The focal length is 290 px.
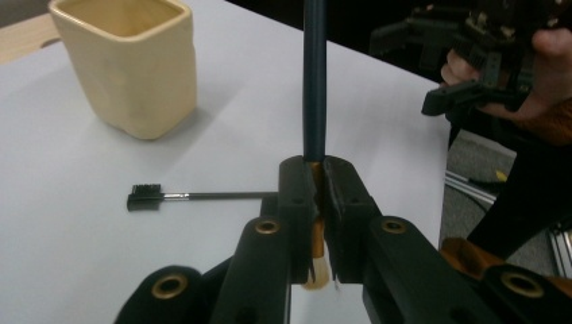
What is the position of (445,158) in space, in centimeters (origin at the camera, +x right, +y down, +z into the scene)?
(19.6, -0.4, 35.8)

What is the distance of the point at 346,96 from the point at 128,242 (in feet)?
1.013

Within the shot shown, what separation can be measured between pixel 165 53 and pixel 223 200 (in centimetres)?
13.2

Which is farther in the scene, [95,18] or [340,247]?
[95,18]

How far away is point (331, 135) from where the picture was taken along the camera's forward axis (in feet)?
1.130

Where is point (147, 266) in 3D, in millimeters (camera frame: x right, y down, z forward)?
(-103, 77, 216)

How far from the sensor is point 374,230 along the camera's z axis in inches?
2.64

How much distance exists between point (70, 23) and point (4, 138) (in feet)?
0.448

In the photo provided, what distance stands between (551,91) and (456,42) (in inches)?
3.84

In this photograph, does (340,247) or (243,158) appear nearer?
(340,247)

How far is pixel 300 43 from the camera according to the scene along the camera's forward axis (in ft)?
1.536

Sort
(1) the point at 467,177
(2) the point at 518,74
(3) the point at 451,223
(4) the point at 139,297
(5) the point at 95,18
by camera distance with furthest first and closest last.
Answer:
1. (1) the point at 467,177
2. (3) the point at 451,223
3. (5) the point at 95,18
4. (2) the point at 518,74
5. (4) the point at 139,297

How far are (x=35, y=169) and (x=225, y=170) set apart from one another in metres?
0.160

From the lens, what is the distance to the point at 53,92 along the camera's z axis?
307 millimetres

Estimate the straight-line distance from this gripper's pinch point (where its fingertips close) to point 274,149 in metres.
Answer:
0.203

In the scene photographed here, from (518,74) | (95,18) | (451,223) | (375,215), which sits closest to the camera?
(375,215)

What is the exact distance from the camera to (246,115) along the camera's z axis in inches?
13.40

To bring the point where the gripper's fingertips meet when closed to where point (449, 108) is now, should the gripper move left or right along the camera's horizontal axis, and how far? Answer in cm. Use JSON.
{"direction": "right", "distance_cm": 11.6}

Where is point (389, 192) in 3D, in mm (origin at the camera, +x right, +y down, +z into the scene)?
(108, 32, 306)

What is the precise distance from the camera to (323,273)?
0.301ft

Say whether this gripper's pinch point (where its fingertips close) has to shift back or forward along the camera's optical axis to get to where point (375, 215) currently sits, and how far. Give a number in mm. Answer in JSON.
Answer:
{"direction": "back", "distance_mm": 38}

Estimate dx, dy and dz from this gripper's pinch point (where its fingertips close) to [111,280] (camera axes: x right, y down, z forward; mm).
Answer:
(-134, 76, 92)

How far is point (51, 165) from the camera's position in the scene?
253 millimetres

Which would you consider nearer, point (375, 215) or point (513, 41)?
point (375, 215)

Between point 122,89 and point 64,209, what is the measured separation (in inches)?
4.18

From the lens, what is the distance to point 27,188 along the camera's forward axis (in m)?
0.237

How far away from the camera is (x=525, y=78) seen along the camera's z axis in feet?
0.713
